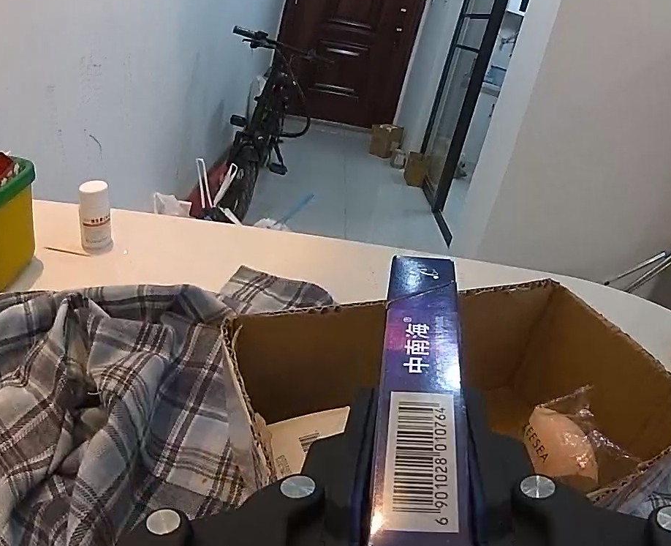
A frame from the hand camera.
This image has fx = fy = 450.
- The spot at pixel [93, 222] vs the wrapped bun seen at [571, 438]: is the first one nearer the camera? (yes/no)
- No
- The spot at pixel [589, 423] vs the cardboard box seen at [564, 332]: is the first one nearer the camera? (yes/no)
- Yes
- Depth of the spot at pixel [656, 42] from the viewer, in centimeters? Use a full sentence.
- From the lens, the spot at pixel [656, 42] is about 116.8 centimeters away.
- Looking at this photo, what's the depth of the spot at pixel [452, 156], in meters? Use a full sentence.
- The range from the camera to the spot at pixel [452, 156] is 2.552 meters.
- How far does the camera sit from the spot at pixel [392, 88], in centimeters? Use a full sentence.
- In camera coordinates, the spot at pixel [392, 88] has a depth of 381.7 centimeters.
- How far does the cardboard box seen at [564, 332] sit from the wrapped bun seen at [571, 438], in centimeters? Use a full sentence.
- In the real scene, the wrapped bun seen at [571, 438] and the cardboard box seen at [564, 332] are separated by 7.6 centimeters, point to point.
